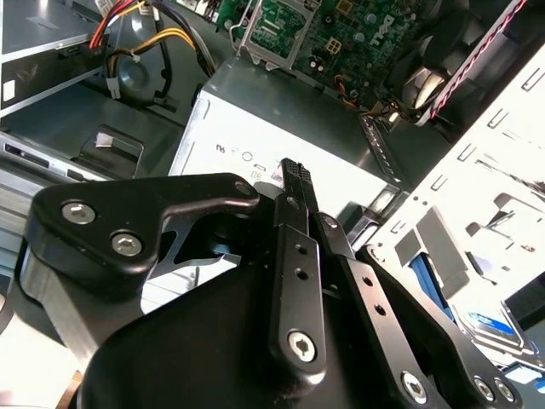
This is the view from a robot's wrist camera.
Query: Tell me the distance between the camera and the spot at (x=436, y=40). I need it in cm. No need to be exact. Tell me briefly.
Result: It's roughly 21 centimetres from the lens.
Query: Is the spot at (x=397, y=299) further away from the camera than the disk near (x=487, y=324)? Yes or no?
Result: No.
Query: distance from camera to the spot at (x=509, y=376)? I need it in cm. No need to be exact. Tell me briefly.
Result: It's roughly 33 centimetres from the lens.
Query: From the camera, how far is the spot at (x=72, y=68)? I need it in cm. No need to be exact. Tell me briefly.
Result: Maybe 27 centimetres.
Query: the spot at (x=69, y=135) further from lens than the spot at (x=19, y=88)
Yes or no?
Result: Yes.
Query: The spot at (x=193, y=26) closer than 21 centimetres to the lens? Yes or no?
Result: No.
